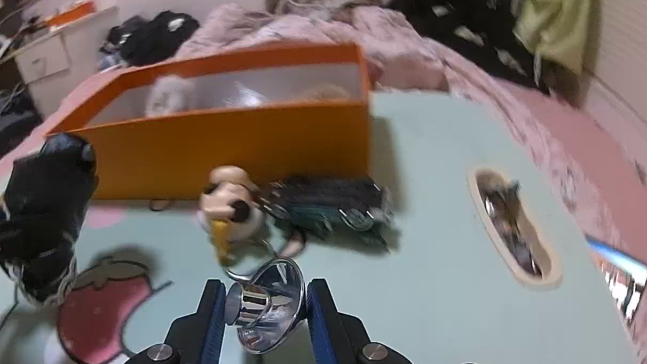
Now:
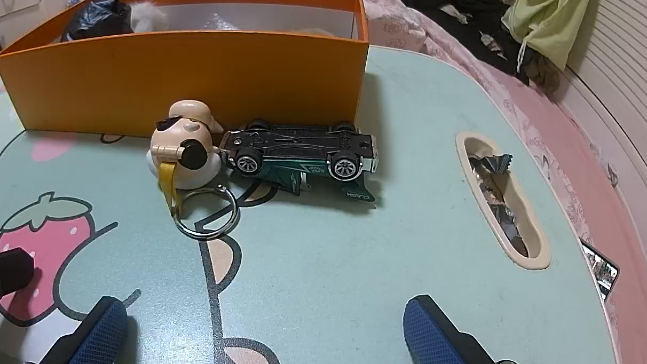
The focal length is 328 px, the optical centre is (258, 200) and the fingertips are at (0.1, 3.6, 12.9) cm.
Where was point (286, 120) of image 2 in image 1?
[310, 172]
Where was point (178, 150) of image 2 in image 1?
[229, 210]
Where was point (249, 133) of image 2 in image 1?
[280, 186]
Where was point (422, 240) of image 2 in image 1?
[435, 273]
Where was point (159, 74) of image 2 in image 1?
[195, 146]
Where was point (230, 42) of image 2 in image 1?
[254, 117]
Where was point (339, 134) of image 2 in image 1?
[354, 188]
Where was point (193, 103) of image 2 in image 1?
[230, 169]
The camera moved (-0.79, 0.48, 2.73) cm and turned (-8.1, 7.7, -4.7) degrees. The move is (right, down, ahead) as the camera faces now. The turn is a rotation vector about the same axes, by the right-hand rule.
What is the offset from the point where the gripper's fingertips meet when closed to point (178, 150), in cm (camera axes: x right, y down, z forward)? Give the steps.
Match in image 1: (229, 210)
Lens distortion: too large to triangulate
Estimated depth ≈ 13.9 cm
Right of the camera = (x - centre x) · depth / focal length = (178 - 258) · 13.9 / 328 = -3.4 cm
Down from the camera = (y - centre y) · depth / focal length = (150 - 200) · 13.9 / 328 = -2.1 cm
From the fingertips = (right, down, depth) - fingertips = (-3.4, -2.1, 13.9) - (0.1, 3.6, 12.9) = (-3.5, -5.7, 1.0) cm
Between the fingers? no
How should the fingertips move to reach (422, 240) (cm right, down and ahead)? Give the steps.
Match in image 1: (435, 273)
Lens distortion: too large to triangulate
Estimated depth ≈ 14.1 cm
Right of the camera ≈ 7.8 cm
Down from the camera ≈ 1.9 cm
From the fingertips = (right, down, depth) - fingertips = (7.8, 1.9, 14.1) - (0.1, 3.6, 12.9) = (7.7, -1.7, 1.2) cm
Between the fingers? no
